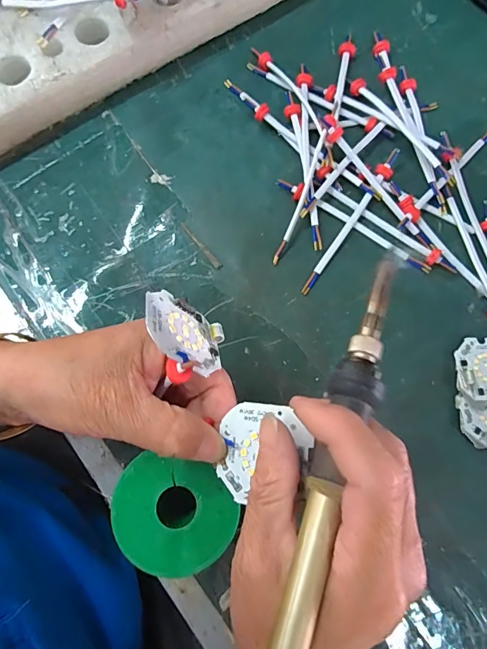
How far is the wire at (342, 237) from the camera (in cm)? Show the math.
Edges: (371, 192), (302, 294)
Real size ≈ 9.8 cm
Size in pixels = sqrt((371 - 302)^2 + (294 - 192)^2) = 123 px
Focal length ≈ 410 px
Distance from the camera = focal length * real size / size in pixels = 410 * 9.8 / 123 = 32.7 cm
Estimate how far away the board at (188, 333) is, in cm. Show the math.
Edges: (145, 310), (219, 357)
Real size ≈ 4.5 cm
Size in pixels = sqrt((219 - 145)^2 + (357 - 310)^2) = 88 px
Distance from the camera = focal length * real size / size in pixels = 410 * 4.5 / 88 = 21.0 cm
